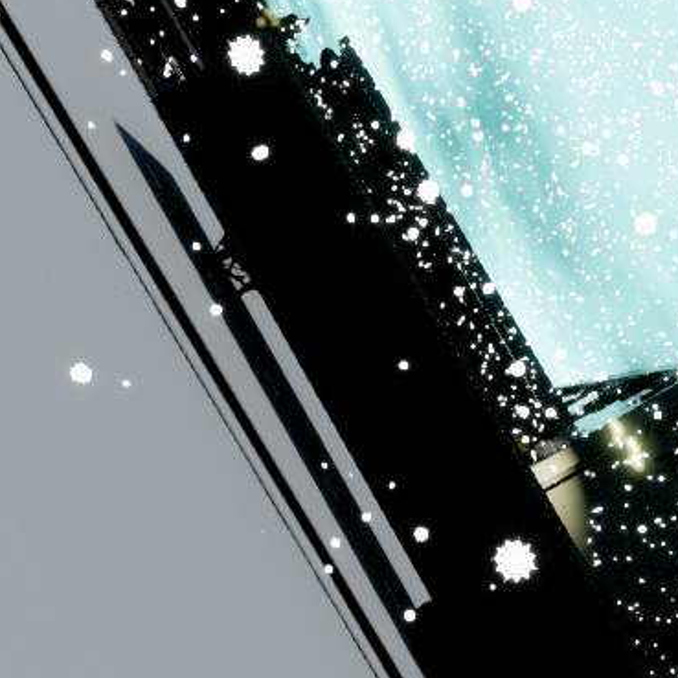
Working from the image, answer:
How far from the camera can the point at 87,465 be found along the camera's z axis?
5434mm

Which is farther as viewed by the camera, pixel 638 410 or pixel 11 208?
pixel 638 410

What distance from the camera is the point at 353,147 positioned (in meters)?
43.7

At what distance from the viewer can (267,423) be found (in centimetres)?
1056

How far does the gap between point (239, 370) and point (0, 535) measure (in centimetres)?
691

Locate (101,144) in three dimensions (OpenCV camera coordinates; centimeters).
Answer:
(-404, -330, 1126)

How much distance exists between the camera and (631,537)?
28264 mm

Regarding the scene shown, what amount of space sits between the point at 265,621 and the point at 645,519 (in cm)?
2811

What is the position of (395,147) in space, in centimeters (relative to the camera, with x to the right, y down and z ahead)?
(430, -1329, 4318)

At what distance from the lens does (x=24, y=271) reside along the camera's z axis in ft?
21.6

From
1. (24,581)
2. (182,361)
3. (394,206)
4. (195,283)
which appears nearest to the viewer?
(24,581)

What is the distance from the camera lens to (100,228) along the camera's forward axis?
372 inches

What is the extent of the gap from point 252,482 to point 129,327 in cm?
282

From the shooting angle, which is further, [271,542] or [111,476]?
[271,542]

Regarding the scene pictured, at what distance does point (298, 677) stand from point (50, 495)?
370cm

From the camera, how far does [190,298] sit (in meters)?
10.7

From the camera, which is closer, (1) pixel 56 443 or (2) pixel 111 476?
(1) pixel 56 443

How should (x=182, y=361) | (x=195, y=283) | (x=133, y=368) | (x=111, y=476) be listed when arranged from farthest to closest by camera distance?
(x=195, y=283) > (x=182, y=361) > (x=133, y=368) > (x=111, y=476)

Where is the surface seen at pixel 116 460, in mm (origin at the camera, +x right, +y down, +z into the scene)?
(-2130, 1217, 5929)

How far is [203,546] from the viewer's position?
6.41 meters

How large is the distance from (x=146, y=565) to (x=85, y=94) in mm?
9969

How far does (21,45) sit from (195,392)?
20.6ft

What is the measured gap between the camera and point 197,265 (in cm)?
1262
